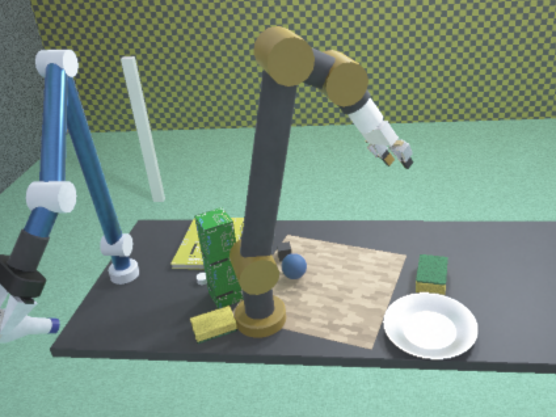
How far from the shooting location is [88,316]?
1386 millimetres

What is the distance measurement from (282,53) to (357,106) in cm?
21.4

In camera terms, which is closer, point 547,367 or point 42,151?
point 42,151

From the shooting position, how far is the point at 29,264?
1002 millimetres

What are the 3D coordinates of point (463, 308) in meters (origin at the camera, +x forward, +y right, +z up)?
(1.247, 0.428, -0.231)

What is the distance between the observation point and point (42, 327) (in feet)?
3.553

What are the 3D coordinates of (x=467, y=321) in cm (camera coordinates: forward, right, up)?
(121.7, 42.7, -25.5)

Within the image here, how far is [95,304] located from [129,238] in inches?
7.25

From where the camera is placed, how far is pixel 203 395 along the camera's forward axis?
2.339m

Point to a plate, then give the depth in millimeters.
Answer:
(430, 325), 1235 millimeters

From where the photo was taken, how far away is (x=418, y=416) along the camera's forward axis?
2138mm

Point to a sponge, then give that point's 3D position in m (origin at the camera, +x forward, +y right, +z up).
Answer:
(432, 274), at (1.329, 0.379, -0.163)

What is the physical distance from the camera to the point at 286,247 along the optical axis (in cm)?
149.2

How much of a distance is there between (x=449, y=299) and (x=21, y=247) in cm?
91.1

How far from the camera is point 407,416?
2.144 m

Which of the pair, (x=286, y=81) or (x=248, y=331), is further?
(x=248, y=331)

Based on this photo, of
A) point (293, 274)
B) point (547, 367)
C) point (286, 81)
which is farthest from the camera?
point (293, 274)

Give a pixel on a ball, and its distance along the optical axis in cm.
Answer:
(294, 266), 138.9 cm

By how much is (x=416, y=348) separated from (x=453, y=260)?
0.346 metres

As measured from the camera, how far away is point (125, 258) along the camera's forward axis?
146.7 centimetres
